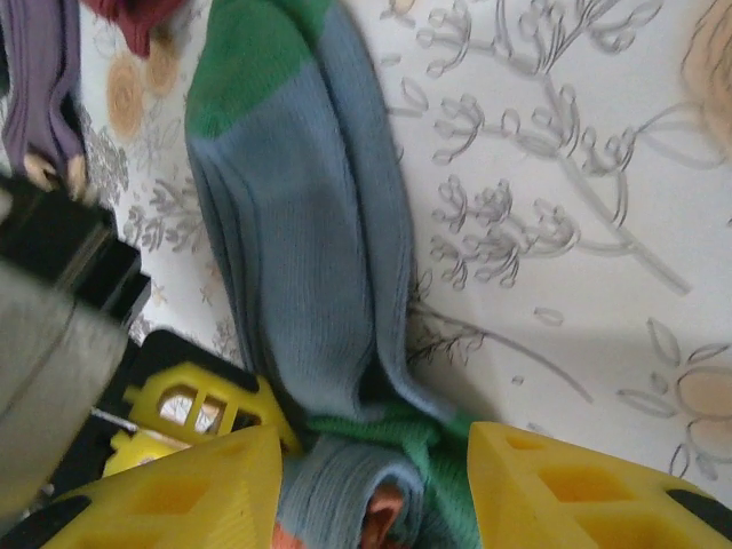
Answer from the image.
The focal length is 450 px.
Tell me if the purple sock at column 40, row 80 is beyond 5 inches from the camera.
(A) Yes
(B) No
A
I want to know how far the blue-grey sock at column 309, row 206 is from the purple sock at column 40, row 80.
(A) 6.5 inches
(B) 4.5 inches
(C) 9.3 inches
C
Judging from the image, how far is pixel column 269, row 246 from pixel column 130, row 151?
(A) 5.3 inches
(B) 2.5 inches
A
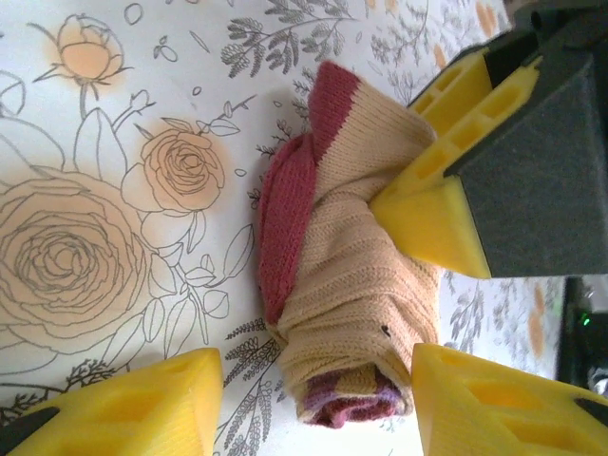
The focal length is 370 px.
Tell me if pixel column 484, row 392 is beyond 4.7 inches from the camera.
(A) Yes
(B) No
B
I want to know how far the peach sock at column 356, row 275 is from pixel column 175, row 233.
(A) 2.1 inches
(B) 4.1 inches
A
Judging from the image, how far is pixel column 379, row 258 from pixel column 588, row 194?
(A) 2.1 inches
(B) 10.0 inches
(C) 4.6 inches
A
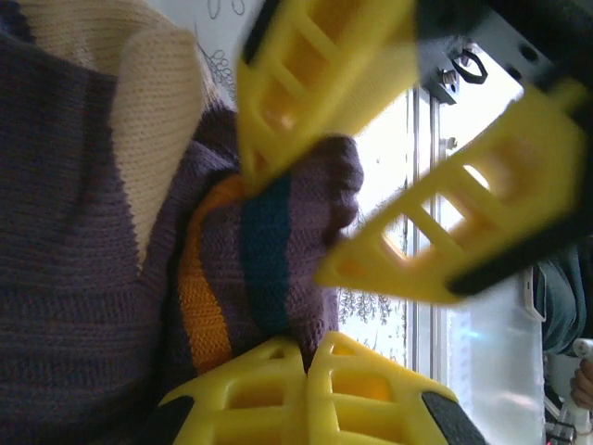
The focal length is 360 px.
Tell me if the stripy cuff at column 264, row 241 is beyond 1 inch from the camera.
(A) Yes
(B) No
A
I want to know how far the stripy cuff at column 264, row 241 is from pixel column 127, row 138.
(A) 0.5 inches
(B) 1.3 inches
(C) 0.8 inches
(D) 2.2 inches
B
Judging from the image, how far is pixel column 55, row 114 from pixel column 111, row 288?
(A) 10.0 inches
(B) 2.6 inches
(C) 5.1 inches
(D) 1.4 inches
D
